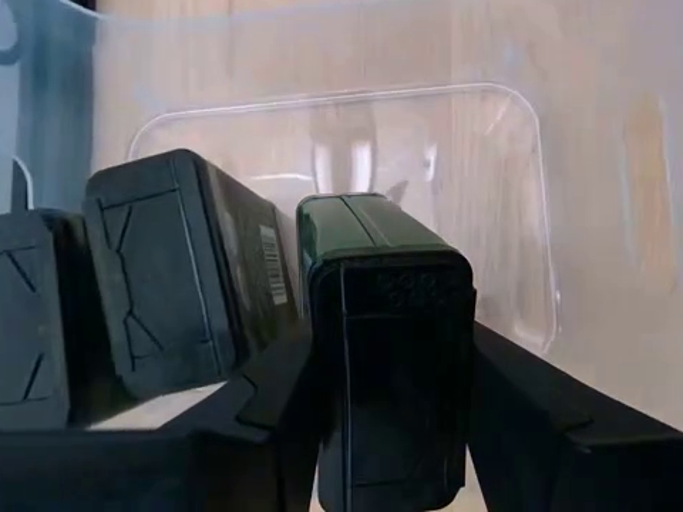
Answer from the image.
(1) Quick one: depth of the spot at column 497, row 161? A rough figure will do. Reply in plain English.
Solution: Its depth is about 186 mm.
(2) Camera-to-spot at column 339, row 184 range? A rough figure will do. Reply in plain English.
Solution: Maybe 192 mm.
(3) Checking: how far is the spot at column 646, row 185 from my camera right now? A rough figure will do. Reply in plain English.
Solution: I'd say 180 mm.
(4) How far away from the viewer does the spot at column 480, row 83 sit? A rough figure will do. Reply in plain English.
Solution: It's about 188 mm away.
